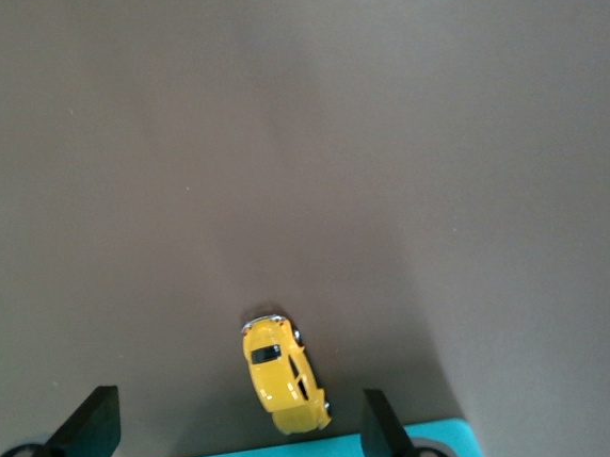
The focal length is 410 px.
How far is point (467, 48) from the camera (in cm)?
26.2
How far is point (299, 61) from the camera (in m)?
0.286
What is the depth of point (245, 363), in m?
0.363
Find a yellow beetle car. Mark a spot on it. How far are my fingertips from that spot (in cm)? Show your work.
Where the fingertips would meet: at (244, 397), depth: about 16.4 cm
Yellow beetle car: at (286, 375), depth: about 31.8 cm
Forward = object depth - fingertip depth = 31.8 - 16.4 = 15.4 cm
Right of the fingertips: about 2.2 cm
Down from the fingertips: about 3.9 cm
Distance = sqrt(forward^2 + right^2 + down^2) = sqrt(15.4^2 + 2.2^2 + 3.9^2) = 16.0 cm
